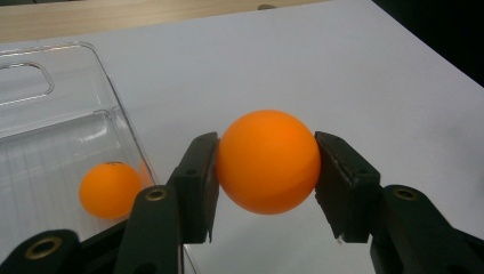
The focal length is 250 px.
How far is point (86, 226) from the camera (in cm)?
18.2
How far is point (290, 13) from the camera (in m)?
0.43
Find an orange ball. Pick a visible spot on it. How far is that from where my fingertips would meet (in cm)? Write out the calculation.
Where the fingertips would meet: pixel (263, 153), depth ~ 11.4 cm
Orange ball: pixel (267, 167), depth ~ 7.8 cm
Ahead = object depth - fingertip depth = 7.8 - 11.4 = -3.6 cm
Right of the fingertips ~ -0.2 cm
Down from the fingertips ~ 0.2 cm
Distance = sqrt(ahead**2 + right**2 + down**2) = sqrt((-3.6)**2 + (-0.2)**2 + 0.2**2) = 3.6 cm
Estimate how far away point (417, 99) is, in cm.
37.5
